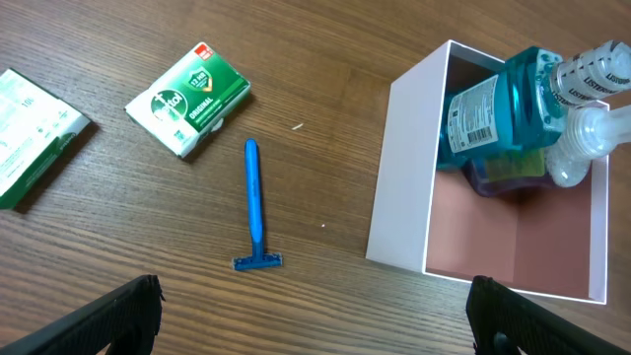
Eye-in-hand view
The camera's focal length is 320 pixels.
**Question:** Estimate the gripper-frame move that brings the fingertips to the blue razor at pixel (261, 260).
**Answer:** left by 0.046 meters; down by 0.114 meters; forward by 0.146 meters

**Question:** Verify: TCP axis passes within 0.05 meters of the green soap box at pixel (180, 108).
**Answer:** no

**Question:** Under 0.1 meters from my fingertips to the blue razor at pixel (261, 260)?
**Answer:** no

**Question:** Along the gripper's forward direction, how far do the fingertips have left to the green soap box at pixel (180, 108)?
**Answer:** about 0.182 meters

